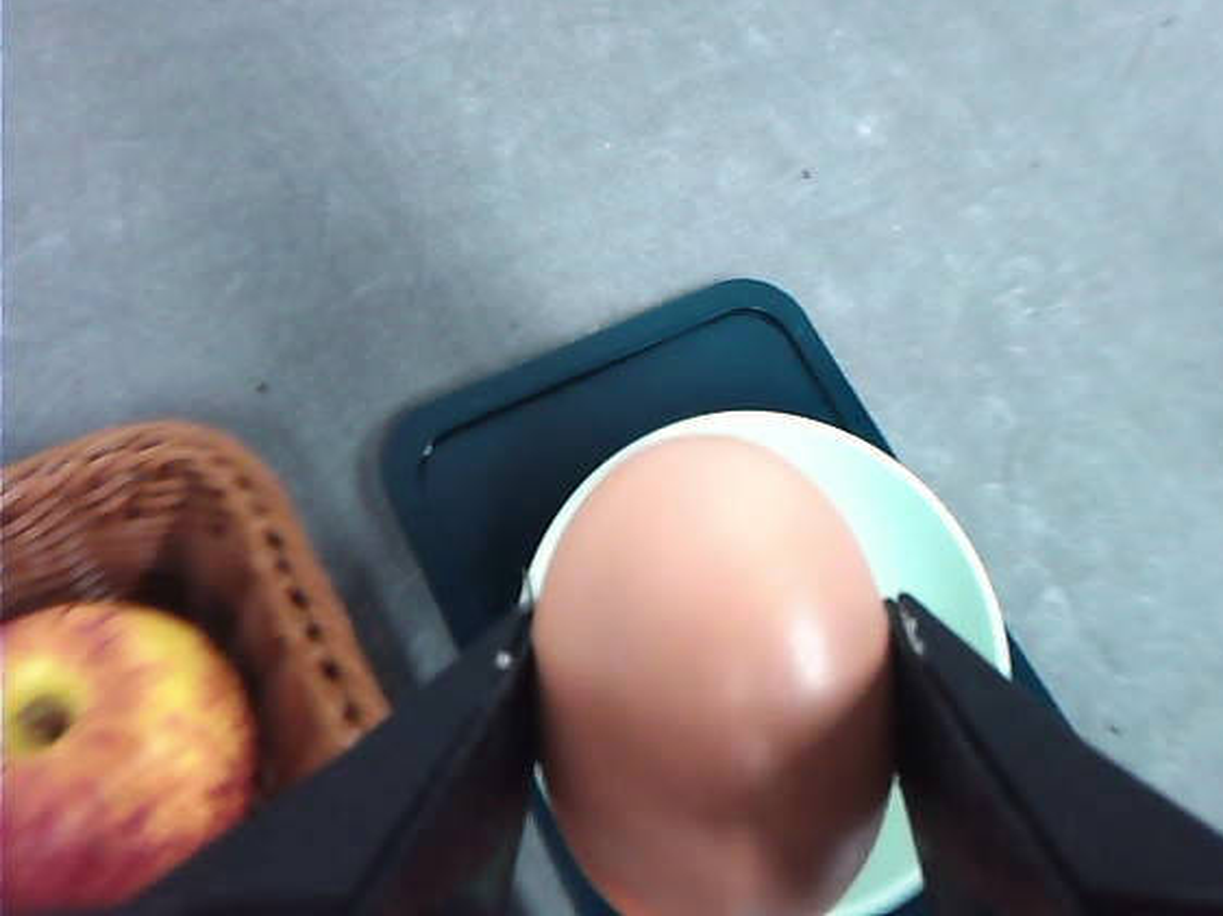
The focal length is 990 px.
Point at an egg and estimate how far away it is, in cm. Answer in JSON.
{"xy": [712, 627], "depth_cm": 10.3}
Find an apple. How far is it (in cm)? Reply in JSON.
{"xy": [127, 714], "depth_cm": 21.8}
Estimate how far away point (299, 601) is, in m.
0.252
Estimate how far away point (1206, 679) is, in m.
0.359
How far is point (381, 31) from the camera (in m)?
0.406
